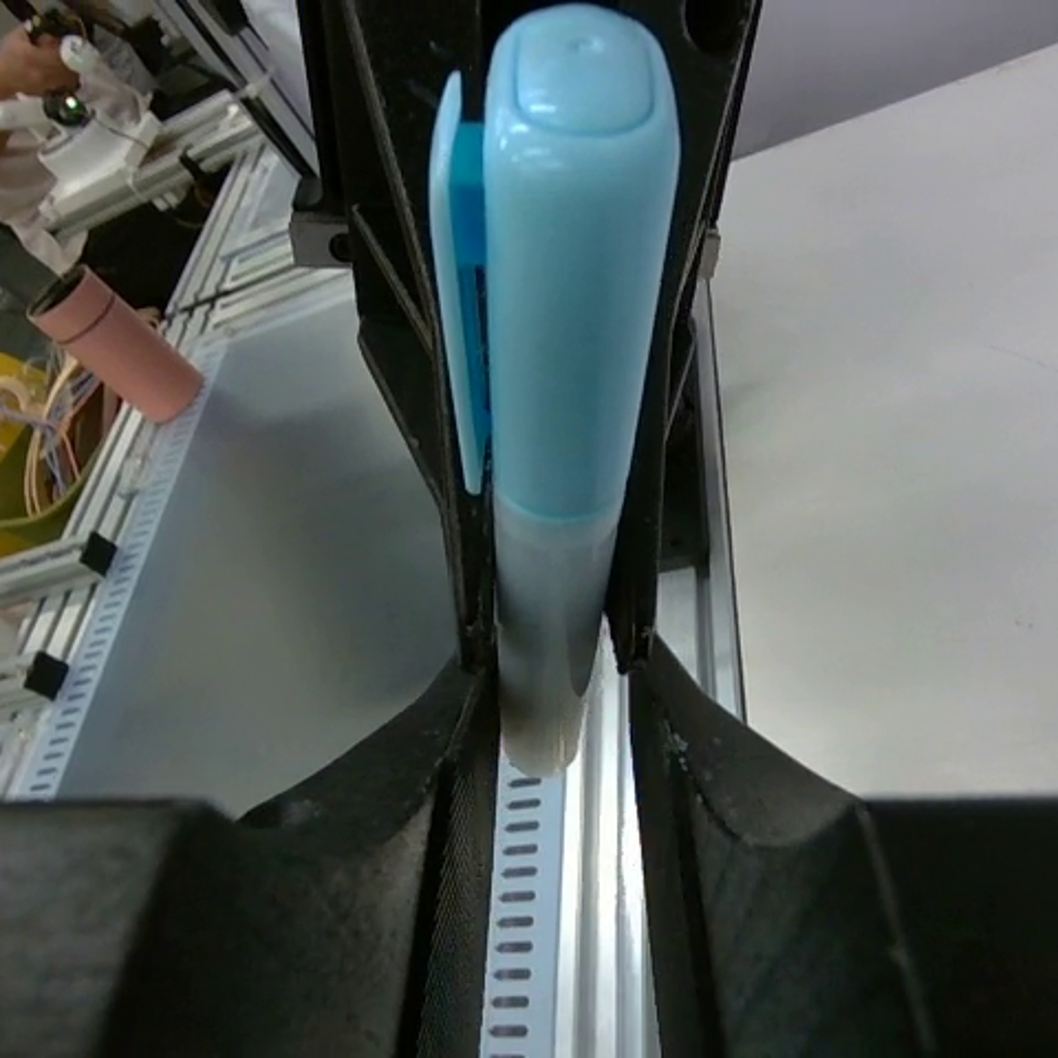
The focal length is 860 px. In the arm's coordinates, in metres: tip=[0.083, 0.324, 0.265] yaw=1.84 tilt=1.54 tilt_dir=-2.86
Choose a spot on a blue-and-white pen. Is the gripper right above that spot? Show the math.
Blue-and-white pen: at (549, 188)
Where the gripper would land: (830, 956)
Offset right in the image ≈ 0.039 m, ignoring height (the point only appears left of the landing spot because of the viewpoint)
Offset up in the image ≈ -0.021 m, ignoring height (the point only appears above the landing spot because of the viewpoint)
Image right, in the arm's axes = (cos(yaw), sin(yaw)) = (cos(1.84), sin(1.84)) = (-0.266, 0.964)
Image up, in the arm's axes = (-sin(yaw), cos(yaw)) = (-0.964, -0.266)
Move = offset right × image right + offset up × image up = 0.039 × (-0.266, 0.964) + (-0.021) × (-0.964, -0.266) = (0.010, 0.043) m
Target = tip + move = (0.083, 0.324) + (0.010, 0.043) = (0.093, 0.367) m
Length of the move = √(0.010² + 0.043²) = 0.044 m
Lined up (within 0.02 m)? 0.044 ≥ 0.02, so no
